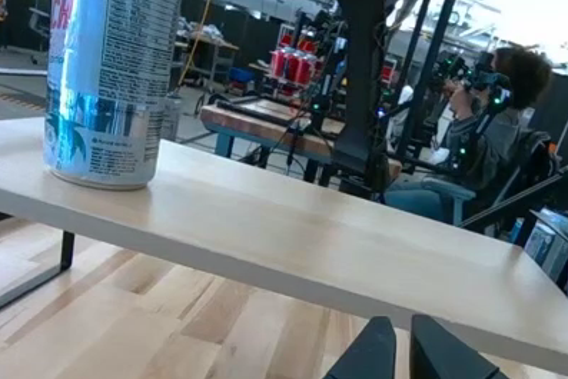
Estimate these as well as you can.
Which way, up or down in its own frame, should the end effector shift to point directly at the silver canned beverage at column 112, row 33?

up

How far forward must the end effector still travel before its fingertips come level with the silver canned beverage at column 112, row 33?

0.151 meters

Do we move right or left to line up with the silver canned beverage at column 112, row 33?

left

